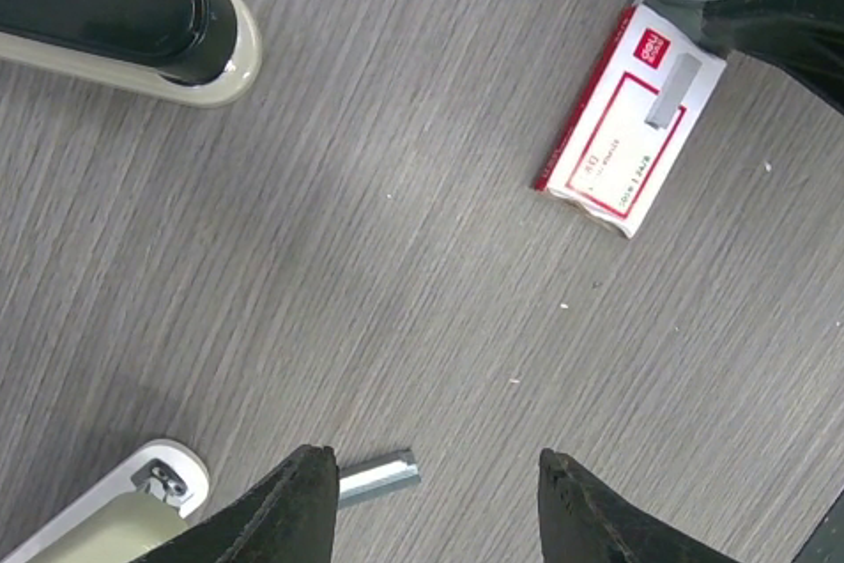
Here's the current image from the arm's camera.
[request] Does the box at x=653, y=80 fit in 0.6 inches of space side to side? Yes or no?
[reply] No
